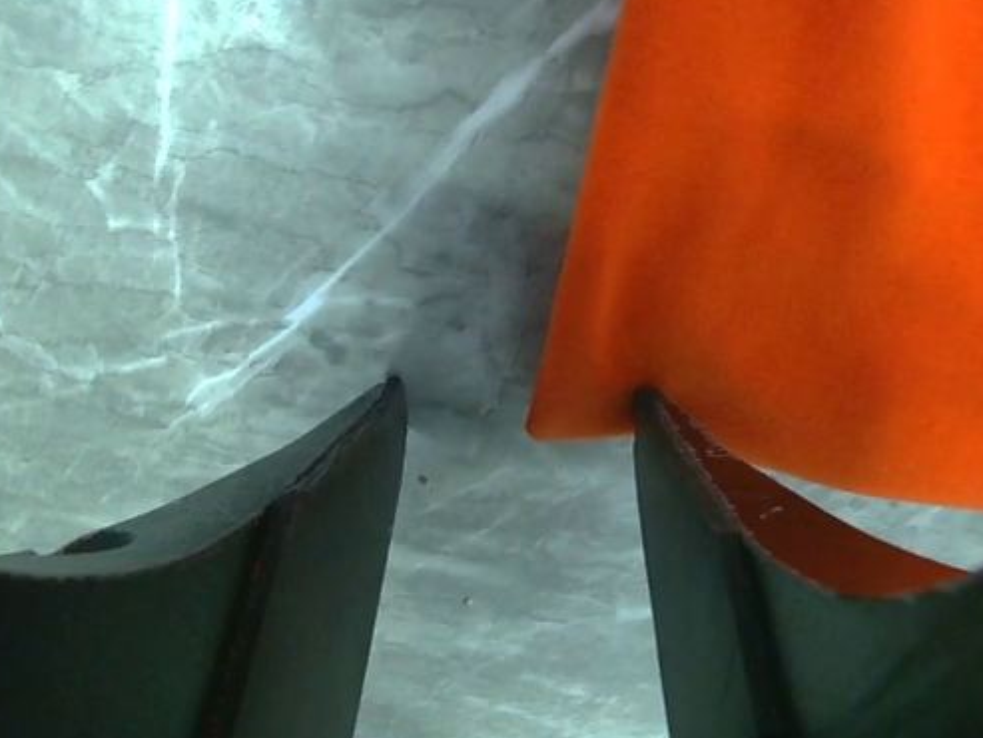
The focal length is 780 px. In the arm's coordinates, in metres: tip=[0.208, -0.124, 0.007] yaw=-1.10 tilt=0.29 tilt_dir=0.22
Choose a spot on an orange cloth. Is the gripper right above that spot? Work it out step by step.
Orange cloth: pixel (882, 226)
Going straight down, the gripper lands at: (518, 393)
Offset right in the picture ≈ 0.057 m
Offset up in the picture ≈ 0.042 m
Picture right, in the arm's axes = (cos(yaw), sin(yaw)) = (cos(-1.10), sin(-1.10)) = (0.454, -0.891)
Picture up, in the arm's axes = (-sin(yaw), cos(yaw)) = (0.891, 0.454)
Move = offset right * picture right + offset up * picture up = 0.057 * (0.454, -0.891) + 0.042 * (0.891, 0.454) = (0.063, -0.032) m
New position = tip + move = (0.208, -0.124) + (0.063, -0.032) = (0.271, -0.156) m
Length of the move = sqrt(0.063^2 + (-0.032)^2) = 0.071 m
Lined up (within 0.02 m)? 0.071 >= 0.02, so no
